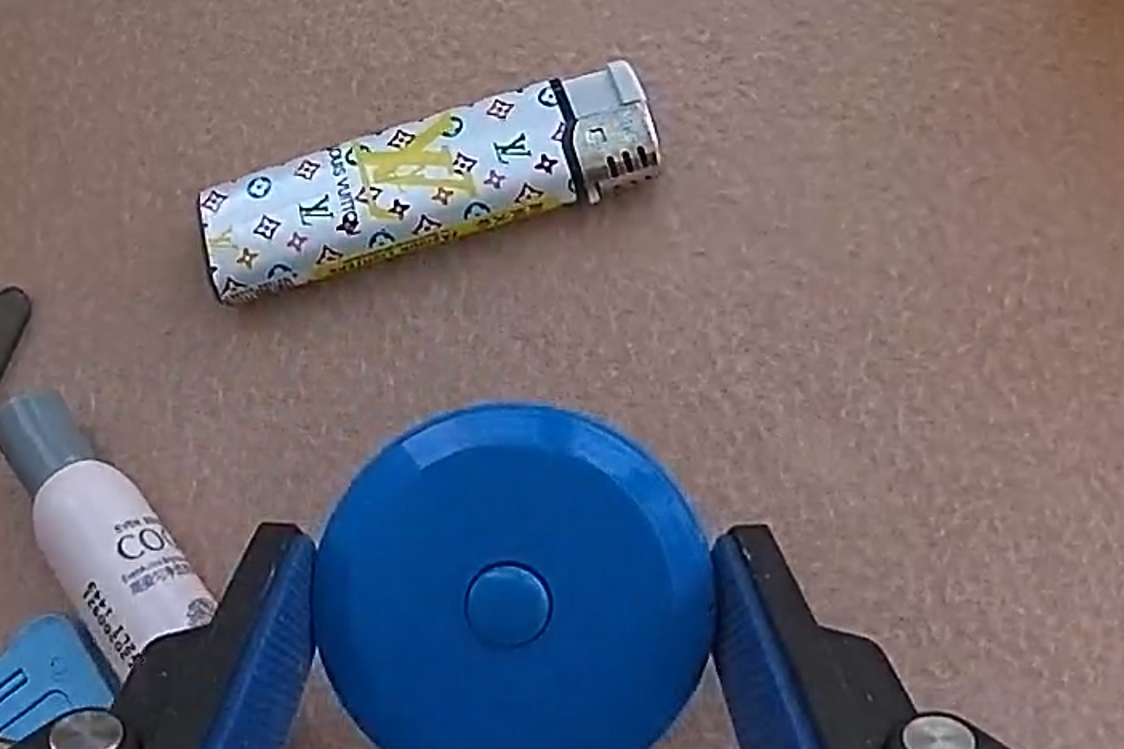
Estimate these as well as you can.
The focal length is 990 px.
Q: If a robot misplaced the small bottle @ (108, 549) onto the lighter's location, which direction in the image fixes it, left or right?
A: left
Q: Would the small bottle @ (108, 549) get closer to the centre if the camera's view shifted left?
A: yes
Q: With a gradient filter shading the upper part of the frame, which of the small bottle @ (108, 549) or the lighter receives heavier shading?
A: the lighter
